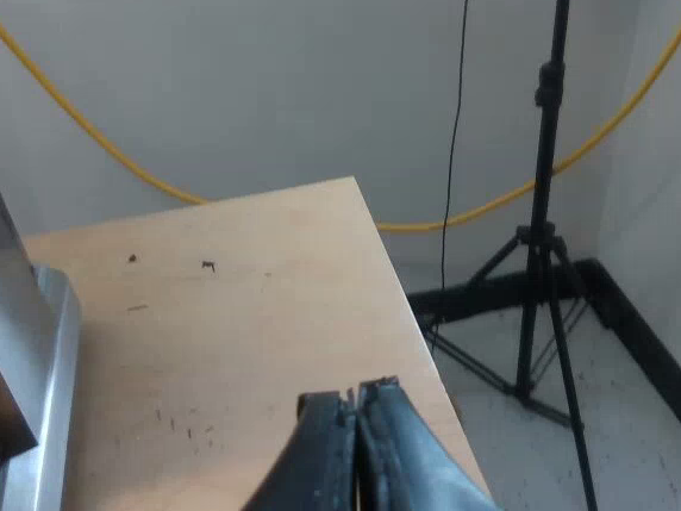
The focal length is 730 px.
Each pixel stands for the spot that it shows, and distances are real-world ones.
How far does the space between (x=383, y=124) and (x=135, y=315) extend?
2.633ft

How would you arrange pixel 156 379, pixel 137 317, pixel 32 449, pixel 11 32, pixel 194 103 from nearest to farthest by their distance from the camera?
1. pixel 32 449
2. pixel 156 379
3. pixel 137 317
4. pixel 11 32
5. pixel 194 103

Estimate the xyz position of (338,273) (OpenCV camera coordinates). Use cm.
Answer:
(-0.2, 1.6, 63.7)

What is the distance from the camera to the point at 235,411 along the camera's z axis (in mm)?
520

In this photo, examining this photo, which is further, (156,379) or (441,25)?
(441,25)

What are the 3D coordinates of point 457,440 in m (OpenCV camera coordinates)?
(0.079, 0.124, 0.484)

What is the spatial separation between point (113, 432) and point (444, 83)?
37.64 inches

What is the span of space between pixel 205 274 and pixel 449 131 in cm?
81.2

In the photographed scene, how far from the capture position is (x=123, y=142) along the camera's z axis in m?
1.231

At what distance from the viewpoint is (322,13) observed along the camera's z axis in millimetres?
1169

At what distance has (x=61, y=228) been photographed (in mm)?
1302

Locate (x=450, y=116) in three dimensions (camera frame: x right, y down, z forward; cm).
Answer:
(20.1, -25.5, 134.0)

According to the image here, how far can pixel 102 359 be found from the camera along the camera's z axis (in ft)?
1.887

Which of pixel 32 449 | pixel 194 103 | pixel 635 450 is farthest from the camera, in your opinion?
pixel 635 450

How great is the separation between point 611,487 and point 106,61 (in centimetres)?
112.4

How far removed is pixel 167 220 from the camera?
0.726 meters

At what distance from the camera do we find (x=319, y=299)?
61.1 cm

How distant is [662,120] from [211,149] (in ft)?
2.627

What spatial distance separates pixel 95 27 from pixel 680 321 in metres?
1.150

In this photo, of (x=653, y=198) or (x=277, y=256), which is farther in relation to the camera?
(x=653, y=198)

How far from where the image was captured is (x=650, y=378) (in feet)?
4.939

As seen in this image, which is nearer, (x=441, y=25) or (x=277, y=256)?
(x=277, y=256)

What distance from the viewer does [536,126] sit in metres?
1.396
